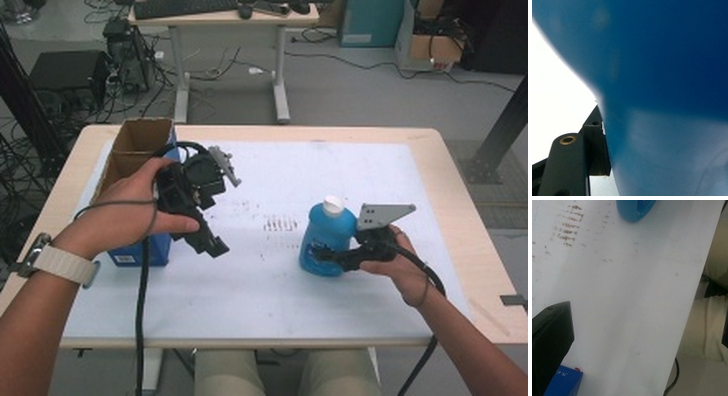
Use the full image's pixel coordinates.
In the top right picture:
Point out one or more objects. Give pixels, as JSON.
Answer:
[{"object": "bottle", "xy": [685, 73]}]

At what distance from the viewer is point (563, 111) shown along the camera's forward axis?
0.220 meters

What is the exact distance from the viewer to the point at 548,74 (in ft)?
0.922

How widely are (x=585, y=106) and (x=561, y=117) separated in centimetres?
3.0

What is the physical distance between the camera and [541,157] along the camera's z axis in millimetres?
178

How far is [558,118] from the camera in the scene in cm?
21.2

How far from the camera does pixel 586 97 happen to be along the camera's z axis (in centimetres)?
23.5

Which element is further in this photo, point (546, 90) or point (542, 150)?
point (546, 90)

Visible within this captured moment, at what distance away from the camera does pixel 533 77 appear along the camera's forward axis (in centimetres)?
27.8

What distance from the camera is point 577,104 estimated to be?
0.745 ft

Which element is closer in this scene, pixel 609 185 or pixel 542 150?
pixel 609 185

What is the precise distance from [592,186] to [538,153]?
68 mm

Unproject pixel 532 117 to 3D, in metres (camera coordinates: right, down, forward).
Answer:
(-0.114, 0.023, 0.218)

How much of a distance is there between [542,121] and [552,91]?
5.2 centimetres

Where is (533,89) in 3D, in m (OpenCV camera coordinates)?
(-0.133, -0.012, 0.257)

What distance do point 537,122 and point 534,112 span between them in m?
0.019

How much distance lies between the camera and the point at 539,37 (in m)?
0.389

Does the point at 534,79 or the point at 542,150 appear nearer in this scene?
the point at 542,150
